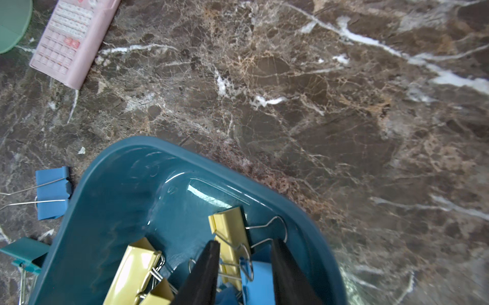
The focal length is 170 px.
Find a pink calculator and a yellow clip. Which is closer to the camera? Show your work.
Pink calculator: at (80, 19), depth ≈ 20.5 cm
Yellow clip: at (141, 256), depth ≈ 14.6 cm
Compare the depths: 14.6 < 20.5
Closer to the camera: yellow clip
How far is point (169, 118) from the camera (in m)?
0.179
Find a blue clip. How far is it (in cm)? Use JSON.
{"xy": [56, 191], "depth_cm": 18.7}
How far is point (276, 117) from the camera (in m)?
0.153
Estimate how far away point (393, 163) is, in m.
0.129
